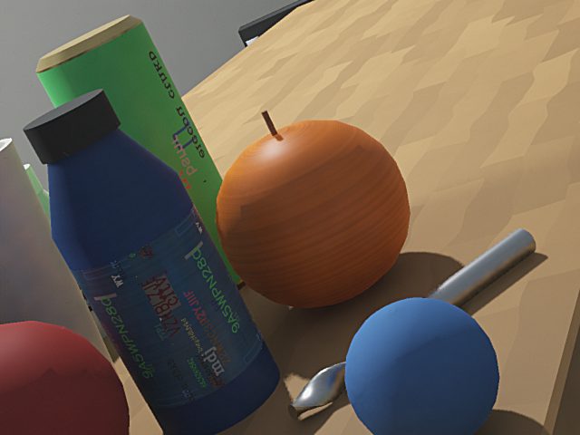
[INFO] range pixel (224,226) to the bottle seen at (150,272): 6.1 cm
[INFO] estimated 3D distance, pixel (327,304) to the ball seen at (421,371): 13.6 cm
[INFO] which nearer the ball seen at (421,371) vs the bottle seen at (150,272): The ball
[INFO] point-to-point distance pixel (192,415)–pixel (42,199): 17.7 cm
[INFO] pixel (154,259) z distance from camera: 32.7 cm
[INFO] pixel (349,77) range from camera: 79.5 cm
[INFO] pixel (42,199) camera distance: 47.9 cm
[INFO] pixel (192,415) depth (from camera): 34.5 cm
